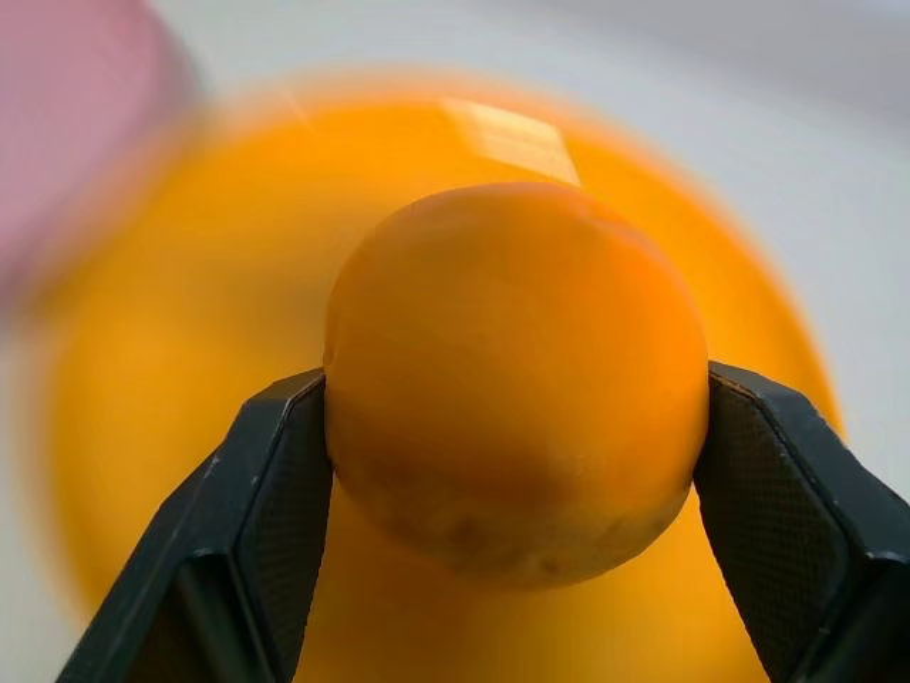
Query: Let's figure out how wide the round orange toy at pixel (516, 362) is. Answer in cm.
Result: 5.6 cm
